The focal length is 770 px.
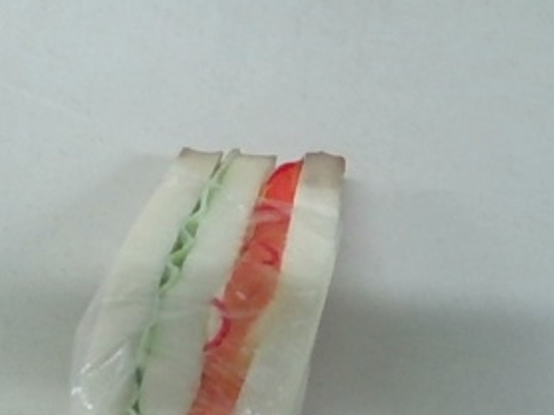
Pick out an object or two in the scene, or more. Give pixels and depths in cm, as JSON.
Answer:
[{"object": "sandwich", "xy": [209, 326], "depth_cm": 15.9}]

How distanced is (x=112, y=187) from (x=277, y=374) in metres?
0.093

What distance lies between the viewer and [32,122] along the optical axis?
0.224 metres

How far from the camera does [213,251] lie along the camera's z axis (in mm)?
175

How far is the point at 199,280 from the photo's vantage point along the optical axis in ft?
0.549

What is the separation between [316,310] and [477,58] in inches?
4.15

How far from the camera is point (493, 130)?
9.40 inches

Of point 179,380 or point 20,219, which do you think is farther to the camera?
point 20,219

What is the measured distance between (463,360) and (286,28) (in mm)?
114

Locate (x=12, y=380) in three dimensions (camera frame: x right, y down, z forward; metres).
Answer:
(-0.081, 0.053, 0.227)

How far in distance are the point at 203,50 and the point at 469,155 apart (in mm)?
85

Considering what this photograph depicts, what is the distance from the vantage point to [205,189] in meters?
0.192

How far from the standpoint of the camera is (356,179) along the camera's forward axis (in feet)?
0.771

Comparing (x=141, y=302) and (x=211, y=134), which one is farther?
(x=211, y=134)

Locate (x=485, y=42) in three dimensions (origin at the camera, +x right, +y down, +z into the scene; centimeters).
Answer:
(6.1, -4.8, 23.8)

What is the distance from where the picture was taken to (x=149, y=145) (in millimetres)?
228

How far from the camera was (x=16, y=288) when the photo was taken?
226 millimetres
